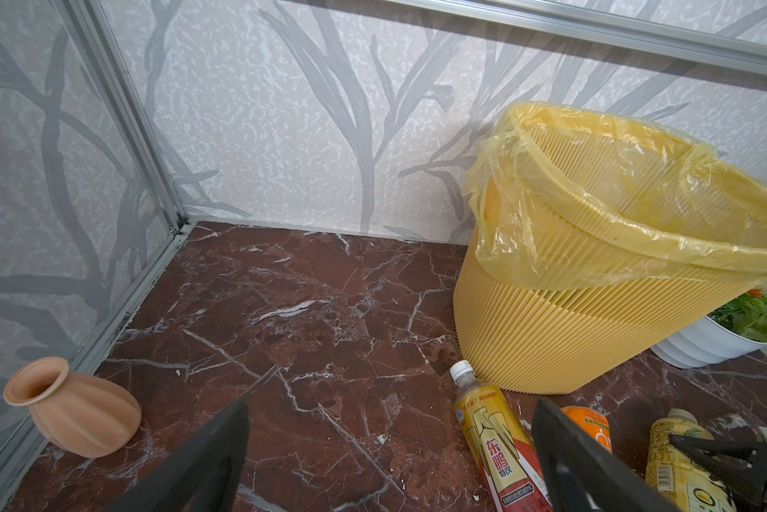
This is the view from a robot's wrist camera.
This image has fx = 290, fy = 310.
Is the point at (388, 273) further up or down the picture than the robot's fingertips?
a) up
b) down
a
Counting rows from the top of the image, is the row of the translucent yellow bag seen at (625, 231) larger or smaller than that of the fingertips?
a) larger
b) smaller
b
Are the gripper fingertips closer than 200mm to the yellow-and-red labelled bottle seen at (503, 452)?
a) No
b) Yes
a
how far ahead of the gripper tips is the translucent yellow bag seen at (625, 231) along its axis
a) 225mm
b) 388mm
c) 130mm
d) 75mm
c
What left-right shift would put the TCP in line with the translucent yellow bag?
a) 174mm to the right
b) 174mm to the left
a
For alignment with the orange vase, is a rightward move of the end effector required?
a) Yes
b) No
b
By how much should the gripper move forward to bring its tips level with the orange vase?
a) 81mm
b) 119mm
b
